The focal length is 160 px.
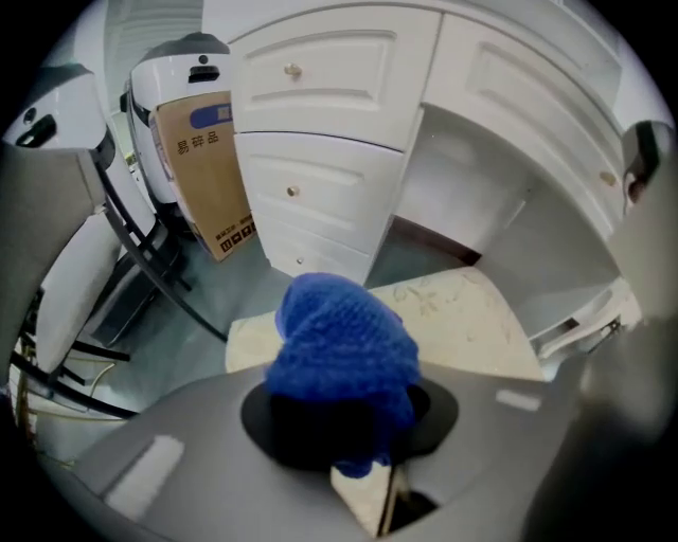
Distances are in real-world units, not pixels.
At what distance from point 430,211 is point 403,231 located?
0.653 feet

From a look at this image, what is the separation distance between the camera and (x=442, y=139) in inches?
19.95

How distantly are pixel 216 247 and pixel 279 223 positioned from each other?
44.7cm

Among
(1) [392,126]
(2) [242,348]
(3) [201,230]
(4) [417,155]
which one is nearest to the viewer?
(2) [242,348]

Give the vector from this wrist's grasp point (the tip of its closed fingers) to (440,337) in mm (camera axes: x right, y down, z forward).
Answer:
(79, 7, 15)

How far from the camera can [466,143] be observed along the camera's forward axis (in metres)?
0.47

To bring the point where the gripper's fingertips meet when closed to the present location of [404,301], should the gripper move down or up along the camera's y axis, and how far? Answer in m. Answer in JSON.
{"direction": "up", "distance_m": 0.023}

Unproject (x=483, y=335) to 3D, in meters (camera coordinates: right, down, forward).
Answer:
(0.145, 0.067, 0.126)

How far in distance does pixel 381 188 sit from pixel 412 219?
69.9cm

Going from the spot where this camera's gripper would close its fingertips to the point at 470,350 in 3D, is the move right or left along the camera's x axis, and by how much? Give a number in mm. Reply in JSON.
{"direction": "right", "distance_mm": 112}

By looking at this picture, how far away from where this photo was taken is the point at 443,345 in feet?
0.39

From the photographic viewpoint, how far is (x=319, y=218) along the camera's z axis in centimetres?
35.1

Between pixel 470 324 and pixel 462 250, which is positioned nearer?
pixel 470 324

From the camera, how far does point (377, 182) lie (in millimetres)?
243

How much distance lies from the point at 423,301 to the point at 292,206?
34.2 centimetres

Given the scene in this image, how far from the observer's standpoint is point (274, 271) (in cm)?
66.2

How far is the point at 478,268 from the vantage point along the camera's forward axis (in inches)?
30.55

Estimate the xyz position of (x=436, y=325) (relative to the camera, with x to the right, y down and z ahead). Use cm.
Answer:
(8.7, 5.2, 13.2)

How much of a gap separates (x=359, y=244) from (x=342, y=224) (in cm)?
5.7

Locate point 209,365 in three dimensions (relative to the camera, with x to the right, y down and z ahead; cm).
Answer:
(-45.5, 32.7, 39.9)

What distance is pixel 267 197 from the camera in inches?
14.49

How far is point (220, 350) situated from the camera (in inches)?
17.27

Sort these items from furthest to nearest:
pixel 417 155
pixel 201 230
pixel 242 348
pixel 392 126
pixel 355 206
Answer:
1. pixel 417 155
2. pixel 201 230
3. pixel 355 206
4. pixel 392 126
5. pixel 242 348

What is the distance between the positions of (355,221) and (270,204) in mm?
237

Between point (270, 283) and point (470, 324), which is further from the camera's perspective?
point (270, 283)

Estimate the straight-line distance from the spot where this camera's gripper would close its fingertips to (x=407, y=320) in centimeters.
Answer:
5.5
